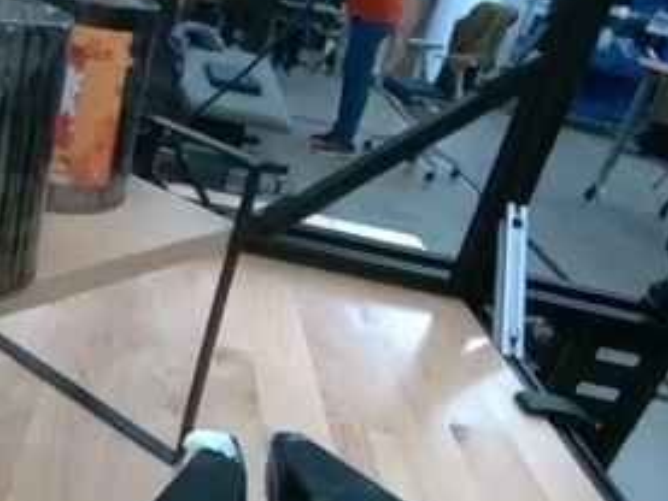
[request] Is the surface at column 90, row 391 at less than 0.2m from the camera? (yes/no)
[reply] no
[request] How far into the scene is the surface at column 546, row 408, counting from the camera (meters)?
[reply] about 0.633m
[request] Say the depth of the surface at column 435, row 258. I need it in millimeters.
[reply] about 853mm
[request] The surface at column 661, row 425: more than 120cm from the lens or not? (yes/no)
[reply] yes
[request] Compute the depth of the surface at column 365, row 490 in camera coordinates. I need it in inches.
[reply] about 3.4in
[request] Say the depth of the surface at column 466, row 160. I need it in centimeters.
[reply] about 505.1cm
